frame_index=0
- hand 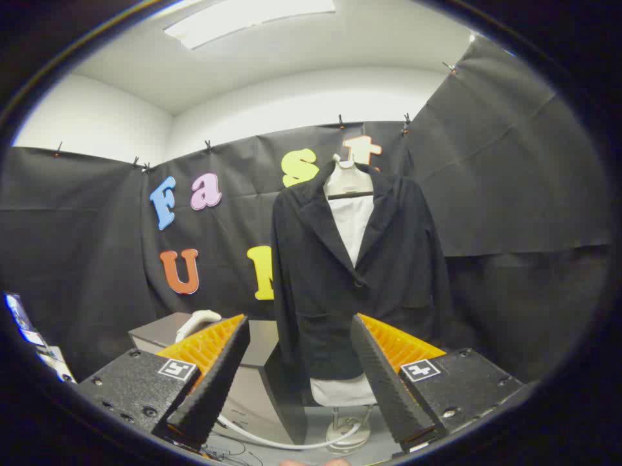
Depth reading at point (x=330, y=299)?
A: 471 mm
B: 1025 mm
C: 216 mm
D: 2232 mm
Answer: A: 471 mm
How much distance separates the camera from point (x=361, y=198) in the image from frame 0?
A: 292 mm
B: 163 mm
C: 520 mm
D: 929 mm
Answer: C: 520 mm
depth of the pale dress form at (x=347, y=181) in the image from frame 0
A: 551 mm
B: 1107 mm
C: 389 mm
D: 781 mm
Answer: A: 551 mm
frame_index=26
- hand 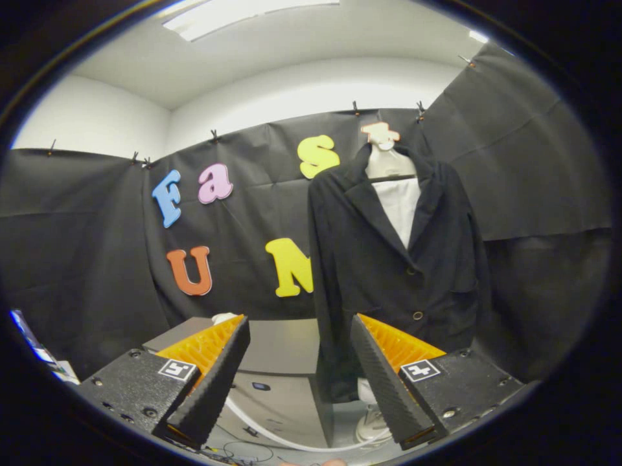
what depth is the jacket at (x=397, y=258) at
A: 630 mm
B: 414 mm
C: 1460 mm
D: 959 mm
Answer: B: 414 mm
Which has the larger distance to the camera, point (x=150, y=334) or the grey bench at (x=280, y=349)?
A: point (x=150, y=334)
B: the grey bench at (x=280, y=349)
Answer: A: point (x=150, y=334)
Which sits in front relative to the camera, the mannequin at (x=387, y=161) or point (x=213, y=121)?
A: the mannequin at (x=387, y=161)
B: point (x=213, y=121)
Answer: A: the mannequin at (x=387, y=161)
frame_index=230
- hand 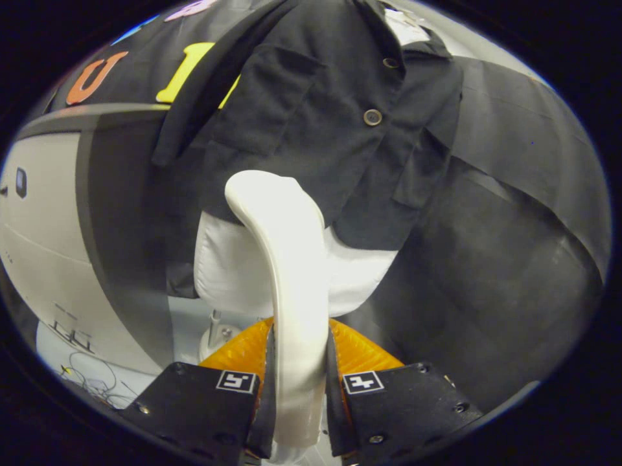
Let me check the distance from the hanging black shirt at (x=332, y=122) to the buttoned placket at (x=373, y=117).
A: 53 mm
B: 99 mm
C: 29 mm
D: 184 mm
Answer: A: 53 mm
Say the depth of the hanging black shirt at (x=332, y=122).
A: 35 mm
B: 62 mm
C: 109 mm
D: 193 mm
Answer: D: 193 mm
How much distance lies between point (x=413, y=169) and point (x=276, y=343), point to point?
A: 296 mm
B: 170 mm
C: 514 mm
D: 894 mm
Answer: A: 296 mm
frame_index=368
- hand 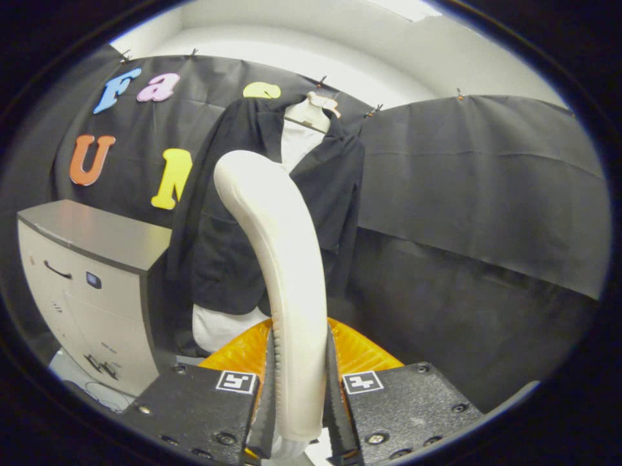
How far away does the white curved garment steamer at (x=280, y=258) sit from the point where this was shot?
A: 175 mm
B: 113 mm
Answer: B: 113 mm
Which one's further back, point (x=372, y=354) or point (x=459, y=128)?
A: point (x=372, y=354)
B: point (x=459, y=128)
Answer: B: point (x=459, y=128)
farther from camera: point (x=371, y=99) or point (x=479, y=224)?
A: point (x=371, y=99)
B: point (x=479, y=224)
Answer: A: point (x=371, y=99)
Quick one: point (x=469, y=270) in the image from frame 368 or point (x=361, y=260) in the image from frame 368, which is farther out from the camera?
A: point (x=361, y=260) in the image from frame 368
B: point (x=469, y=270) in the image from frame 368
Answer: A: point (x=361, y=260) in the image from frame 368
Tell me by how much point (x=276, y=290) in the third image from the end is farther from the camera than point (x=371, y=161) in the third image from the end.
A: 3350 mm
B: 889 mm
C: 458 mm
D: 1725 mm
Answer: C: 458 mm
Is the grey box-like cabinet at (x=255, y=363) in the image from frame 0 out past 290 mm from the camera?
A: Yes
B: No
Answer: A: Yes
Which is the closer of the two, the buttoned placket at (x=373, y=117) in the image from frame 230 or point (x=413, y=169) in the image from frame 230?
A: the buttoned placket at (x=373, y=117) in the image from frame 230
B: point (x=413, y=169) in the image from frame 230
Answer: A: the buttoned placket at (x=373, y=117) in the image from frame 230
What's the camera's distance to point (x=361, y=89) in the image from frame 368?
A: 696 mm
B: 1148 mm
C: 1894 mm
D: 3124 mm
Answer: A: 696 mm
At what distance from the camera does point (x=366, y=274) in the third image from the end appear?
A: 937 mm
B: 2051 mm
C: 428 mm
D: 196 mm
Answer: C: 428 mm
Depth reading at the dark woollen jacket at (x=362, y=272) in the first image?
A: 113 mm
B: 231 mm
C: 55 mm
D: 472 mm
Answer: D: 472 mm
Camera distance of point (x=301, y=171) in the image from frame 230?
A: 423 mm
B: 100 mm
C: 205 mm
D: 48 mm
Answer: C: 205 mm
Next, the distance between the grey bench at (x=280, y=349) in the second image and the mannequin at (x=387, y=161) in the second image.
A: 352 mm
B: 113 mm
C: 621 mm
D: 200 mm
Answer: C: 621 mm
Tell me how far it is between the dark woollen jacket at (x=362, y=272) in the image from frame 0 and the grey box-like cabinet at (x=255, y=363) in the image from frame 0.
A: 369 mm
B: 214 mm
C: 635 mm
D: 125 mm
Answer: A: 369 mm
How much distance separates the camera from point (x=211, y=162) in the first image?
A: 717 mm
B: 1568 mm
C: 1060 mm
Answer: C: 1060 mm
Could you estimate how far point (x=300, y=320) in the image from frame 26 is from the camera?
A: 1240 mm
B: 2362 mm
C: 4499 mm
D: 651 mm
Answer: D: 651 mm
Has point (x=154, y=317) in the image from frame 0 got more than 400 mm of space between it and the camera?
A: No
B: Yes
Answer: B: Yes
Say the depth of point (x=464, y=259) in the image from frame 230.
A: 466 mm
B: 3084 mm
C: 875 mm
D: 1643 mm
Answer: A: 466 mm
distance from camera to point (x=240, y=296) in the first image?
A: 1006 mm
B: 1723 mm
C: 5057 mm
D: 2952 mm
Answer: A: 1006 mm
